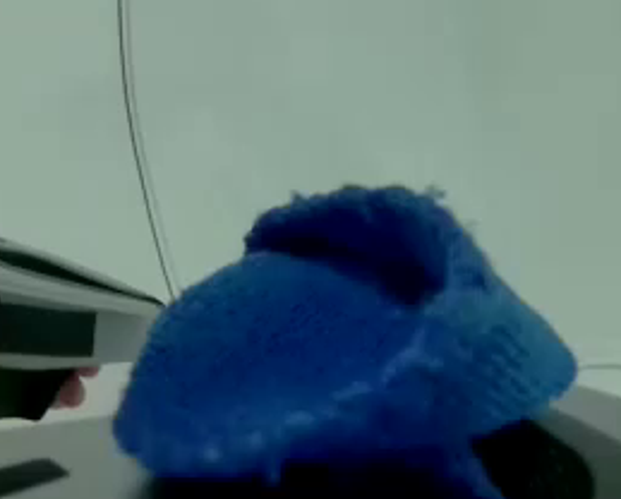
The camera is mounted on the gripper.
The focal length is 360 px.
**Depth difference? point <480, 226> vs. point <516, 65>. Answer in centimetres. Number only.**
19.8

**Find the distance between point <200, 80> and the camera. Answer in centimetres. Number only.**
63.7

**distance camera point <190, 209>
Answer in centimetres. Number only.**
71.4

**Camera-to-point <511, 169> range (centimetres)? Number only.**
67.6

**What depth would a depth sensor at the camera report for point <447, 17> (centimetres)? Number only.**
65.9

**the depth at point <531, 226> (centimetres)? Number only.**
64.9

